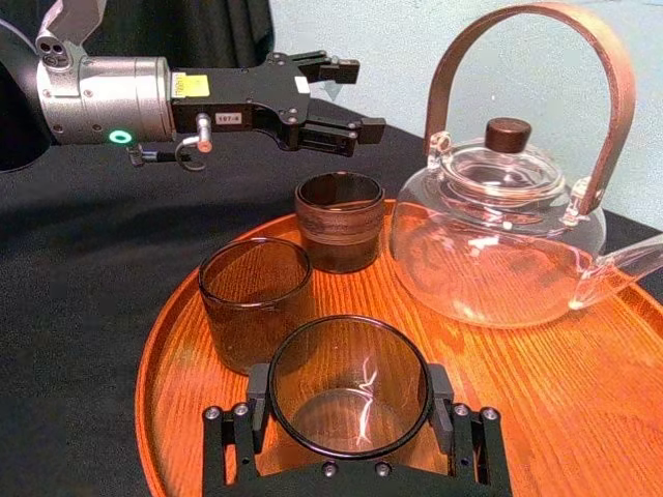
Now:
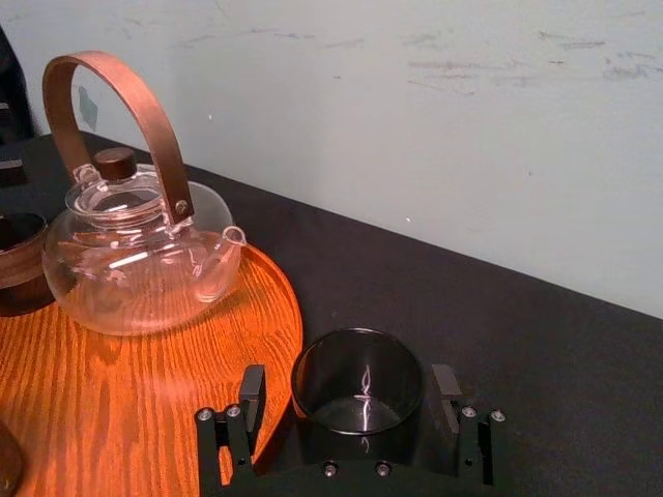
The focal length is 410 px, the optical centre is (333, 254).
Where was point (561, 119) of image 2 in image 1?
out of view
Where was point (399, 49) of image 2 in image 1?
out of view
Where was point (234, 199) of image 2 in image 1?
hidden
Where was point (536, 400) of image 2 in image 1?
out of view
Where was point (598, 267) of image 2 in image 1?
out of view
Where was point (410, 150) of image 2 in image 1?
out of view
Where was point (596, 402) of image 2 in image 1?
out of view
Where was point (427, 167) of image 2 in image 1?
out of view
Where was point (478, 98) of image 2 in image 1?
out of view
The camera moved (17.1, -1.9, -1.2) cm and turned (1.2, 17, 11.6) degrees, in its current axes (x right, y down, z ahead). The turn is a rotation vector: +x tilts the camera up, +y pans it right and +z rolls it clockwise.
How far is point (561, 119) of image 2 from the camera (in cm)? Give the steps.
In image 1: out of view, so can't triangulate
Depth by eye: about 29.9 cm
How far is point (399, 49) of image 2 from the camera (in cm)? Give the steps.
In image 1: out of view, so can't triangulate
Depth by eye: about 34.8 cm
